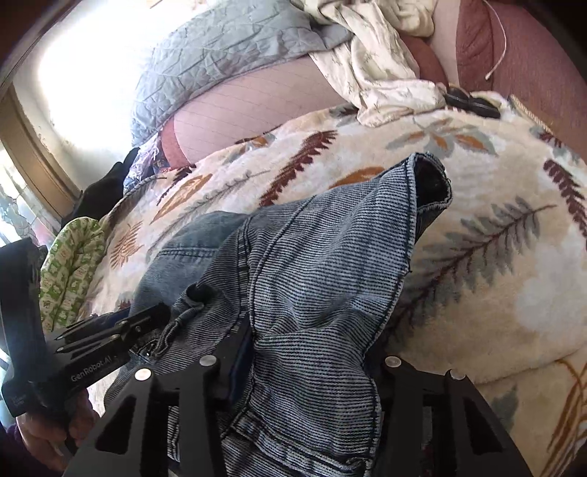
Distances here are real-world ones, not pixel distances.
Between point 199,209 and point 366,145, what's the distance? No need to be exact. ~29 cm
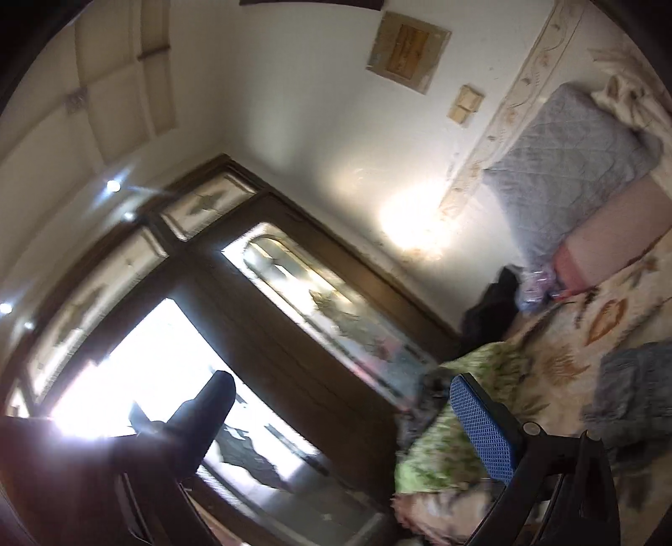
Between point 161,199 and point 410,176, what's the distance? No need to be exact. ~184 cm
